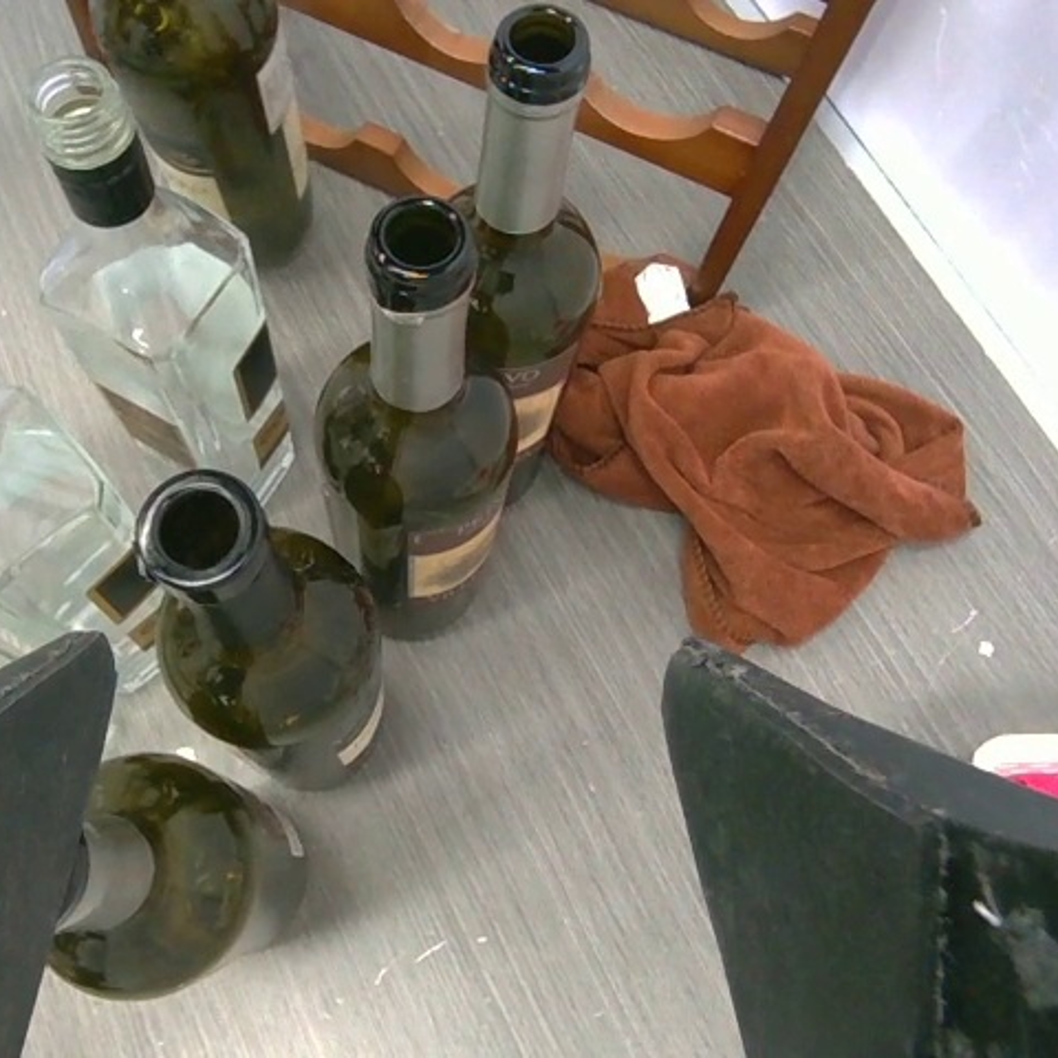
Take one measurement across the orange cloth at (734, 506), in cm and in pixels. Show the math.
Physical span ≈ 14.5 cm
Edges: (686, 598), (817, 351)
Span in the image = √((817 − 686)² + (598 − 351)²) = 280 px
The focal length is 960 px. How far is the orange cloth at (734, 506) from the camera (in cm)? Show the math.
Depth = focal length × physical span / span in the image = 960 × 14.5 / 280 = 49.7 cm
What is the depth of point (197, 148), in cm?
43.1
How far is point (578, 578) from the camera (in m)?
0.52
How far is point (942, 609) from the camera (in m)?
0.51
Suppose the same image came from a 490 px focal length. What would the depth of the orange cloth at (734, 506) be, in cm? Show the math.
Depth = focal length × physical span / span in the image = 490 × 14.5 / 280 = 25.4 cm
